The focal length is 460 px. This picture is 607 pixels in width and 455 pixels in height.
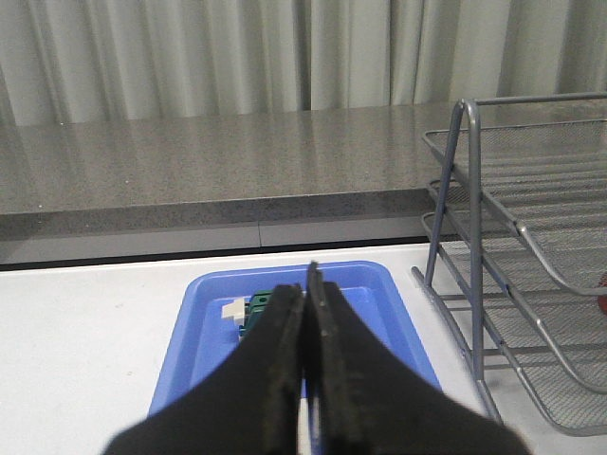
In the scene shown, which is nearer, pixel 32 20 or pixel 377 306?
pixel 377 306

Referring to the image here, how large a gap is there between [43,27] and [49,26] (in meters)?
0.032

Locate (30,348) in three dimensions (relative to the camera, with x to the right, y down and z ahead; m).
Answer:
(-0.324, 0.168, 0.555)

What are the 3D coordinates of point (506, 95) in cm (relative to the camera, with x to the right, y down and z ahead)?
(58.7, -32.2, 135.7)

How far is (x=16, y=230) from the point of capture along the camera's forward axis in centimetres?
70.5

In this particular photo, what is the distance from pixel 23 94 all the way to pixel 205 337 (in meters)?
1.031

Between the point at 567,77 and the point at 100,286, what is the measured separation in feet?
4.284

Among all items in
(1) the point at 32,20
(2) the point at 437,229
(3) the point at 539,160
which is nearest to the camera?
(2) the point at 437,229

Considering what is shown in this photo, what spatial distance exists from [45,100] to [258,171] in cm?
80.4

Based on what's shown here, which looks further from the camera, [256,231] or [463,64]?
[463,64]

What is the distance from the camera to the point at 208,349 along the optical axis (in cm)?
52.9

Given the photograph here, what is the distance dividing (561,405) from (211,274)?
416 millimetres

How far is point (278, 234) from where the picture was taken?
0.734 metres

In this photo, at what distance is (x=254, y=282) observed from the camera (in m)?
0.620

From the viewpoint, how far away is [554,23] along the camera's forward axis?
1244 millimetres

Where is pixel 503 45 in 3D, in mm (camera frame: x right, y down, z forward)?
(530, -431, 1251)

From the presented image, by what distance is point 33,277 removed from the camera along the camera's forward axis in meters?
0.706

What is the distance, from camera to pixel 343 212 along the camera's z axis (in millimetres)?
719

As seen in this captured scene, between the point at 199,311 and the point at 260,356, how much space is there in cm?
52.1

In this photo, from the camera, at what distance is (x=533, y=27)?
128.4 cm

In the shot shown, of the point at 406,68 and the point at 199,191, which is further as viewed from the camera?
the point at 406,68

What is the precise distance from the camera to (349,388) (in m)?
0.069

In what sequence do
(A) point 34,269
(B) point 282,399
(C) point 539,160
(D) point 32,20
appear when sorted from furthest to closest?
(D) point 32,20 > (A) point 34,269 > (C) point 539,160 > (B) point 282,399
